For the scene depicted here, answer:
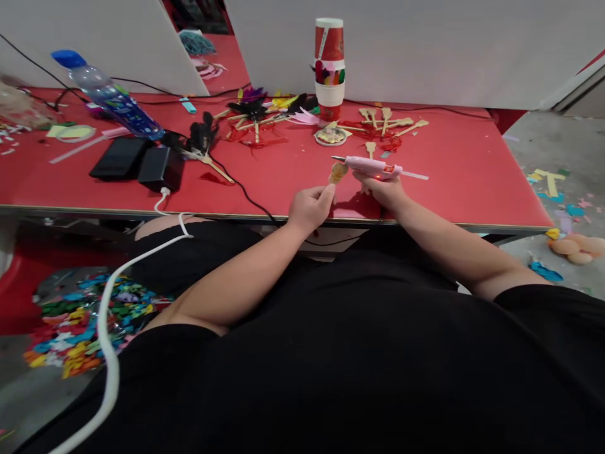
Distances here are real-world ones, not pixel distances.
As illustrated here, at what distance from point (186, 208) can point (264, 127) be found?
372 millimetres

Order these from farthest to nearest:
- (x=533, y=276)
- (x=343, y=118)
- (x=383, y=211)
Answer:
(x=343, y=118)
(x=383, y=211)
(x=533, y=276)

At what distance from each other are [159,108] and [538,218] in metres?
1.104

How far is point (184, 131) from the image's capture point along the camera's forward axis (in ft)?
2.075

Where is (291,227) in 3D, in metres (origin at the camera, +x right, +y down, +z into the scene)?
(-0.016, 0.000, 0.375)

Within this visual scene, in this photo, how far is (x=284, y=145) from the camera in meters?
0.570

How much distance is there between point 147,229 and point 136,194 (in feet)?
0.621

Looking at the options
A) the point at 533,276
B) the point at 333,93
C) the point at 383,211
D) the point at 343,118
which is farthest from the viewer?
the point at 343,118

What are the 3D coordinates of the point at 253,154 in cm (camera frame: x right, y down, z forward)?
(-12.2, -25.0, 56.3)

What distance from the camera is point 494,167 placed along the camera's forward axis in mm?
457

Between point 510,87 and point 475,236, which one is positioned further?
point 510,87

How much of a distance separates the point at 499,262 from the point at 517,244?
125.7cm

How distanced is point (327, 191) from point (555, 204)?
1.900m

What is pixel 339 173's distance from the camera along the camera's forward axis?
36.2 cm

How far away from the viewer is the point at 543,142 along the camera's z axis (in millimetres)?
1421

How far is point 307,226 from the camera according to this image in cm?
37.2

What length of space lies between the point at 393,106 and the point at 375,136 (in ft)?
0.702

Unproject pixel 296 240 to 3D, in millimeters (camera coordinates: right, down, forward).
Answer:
(-9, 31, 373)

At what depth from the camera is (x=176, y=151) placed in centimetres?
58.2

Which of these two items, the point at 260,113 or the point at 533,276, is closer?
the point at 533,276

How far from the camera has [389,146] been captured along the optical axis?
20.77 inches

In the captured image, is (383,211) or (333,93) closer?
(383,211)

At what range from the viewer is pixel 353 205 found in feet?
1.444
